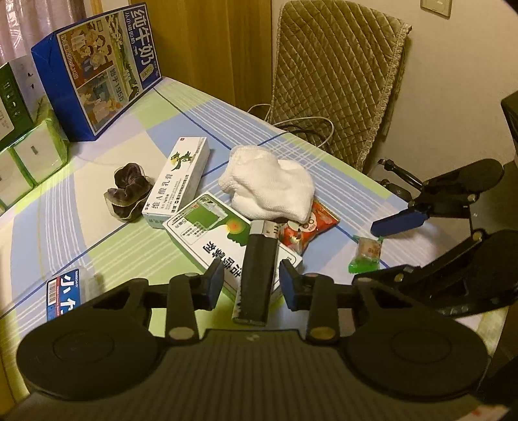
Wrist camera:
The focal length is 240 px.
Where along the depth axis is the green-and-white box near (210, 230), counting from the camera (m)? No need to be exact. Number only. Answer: 0.20
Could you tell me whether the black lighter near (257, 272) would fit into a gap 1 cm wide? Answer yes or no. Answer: No.
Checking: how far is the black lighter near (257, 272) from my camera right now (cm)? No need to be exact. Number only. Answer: 16
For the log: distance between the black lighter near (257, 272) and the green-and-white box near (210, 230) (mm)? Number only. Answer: 62
